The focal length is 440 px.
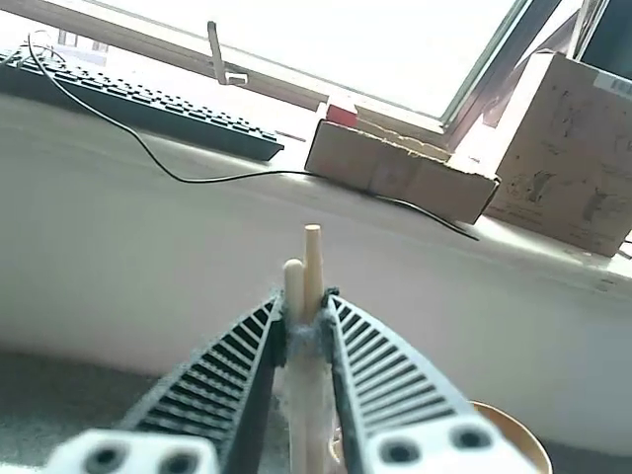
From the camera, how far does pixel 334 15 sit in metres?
0.710

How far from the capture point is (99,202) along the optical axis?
42.9 centimetres

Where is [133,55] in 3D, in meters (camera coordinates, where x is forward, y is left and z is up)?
(0.728, 0.297, 0.294)

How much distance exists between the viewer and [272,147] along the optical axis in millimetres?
414

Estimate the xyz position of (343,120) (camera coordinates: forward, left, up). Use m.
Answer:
(0.446, -0.027, 0.116)

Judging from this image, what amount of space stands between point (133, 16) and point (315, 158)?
1.667ft

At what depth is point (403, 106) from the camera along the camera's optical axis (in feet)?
2.737

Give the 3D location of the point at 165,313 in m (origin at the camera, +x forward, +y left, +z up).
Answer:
(0.485, 0.164, -0.083)

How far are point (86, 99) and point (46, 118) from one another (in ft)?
0.133

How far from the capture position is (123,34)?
0.713 metres

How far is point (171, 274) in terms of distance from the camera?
467 mm

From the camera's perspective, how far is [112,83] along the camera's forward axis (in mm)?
390

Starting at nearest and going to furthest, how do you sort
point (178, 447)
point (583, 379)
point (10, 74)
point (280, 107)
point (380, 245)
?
point (178, 447) < point (10, 74) < point (380, 245) < point (583, 379) < point (280, 107)

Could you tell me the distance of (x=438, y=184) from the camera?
42.5 centimetres

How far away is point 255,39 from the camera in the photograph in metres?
0.746

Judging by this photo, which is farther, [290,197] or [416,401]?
[290,197]

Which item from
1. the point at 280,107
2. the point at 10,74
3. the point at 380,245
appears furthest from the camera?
the point at 280,107

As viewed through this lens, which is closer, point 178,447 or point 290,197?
point 178,447

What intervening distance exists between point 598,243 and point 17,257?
645 mm

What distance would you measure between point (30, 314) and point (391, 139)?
0.441 metres

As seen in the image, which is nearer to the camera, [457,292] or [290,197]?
[290,197]

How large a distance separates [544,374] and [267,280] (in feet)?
1.250

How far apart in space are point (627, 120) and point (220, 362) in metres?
0.541
